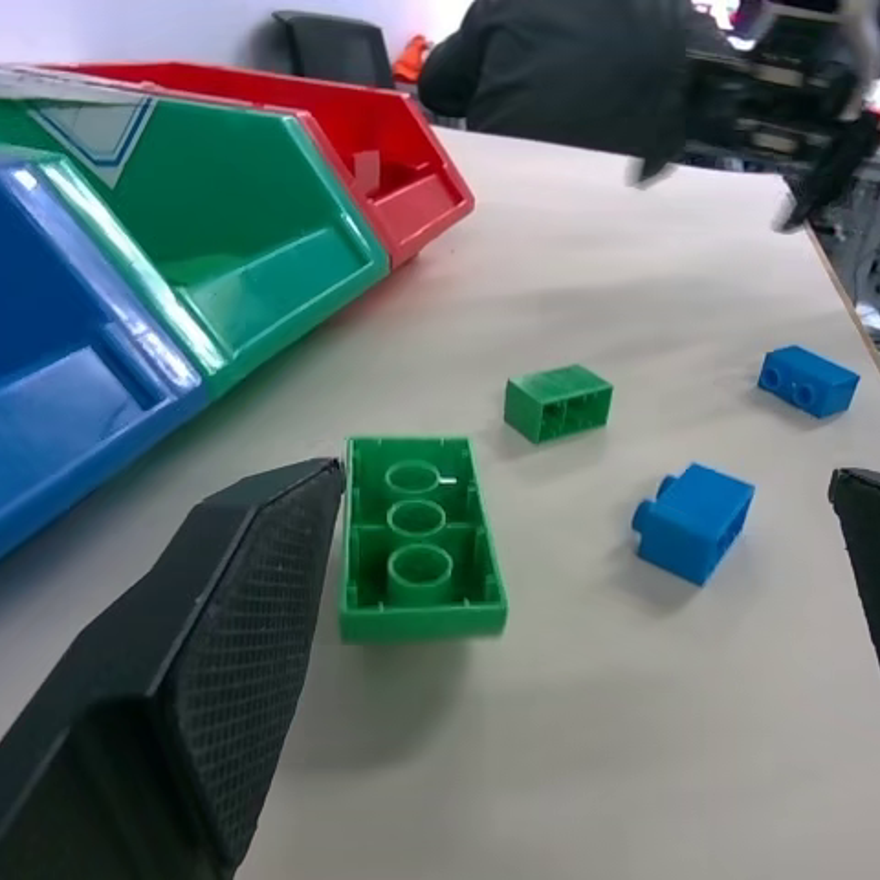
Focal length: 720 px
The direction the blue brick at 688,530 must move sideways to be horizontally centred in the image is left.
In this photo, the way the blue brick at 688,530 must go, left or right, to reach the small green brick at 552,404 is left.
